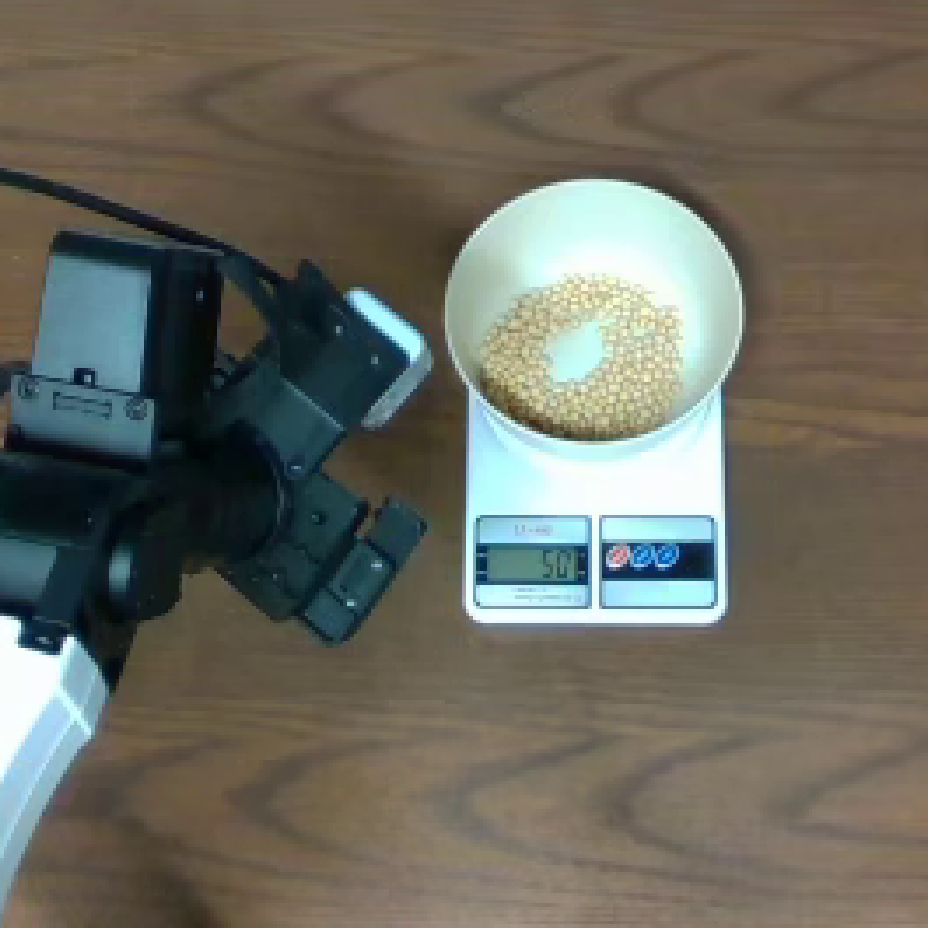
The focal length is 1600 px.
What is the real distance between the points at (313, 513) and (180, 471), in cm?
7.9
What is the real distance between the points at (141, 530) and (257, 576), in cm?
16.5
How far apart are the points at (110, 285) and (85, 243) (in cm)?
1.6
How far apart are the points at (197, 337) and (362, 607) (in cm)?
15.3
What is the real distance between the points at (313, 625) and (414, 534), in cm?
6.0
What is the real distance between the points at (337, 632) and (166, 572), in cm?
15.2
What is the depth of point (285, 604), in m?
0.652
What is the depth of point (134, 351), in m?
0.525
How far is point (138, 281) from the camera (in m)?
0.521
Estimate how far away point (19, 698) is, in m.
0.457
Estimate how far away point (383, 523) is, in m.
0.661
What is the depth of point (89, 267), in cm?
52.2
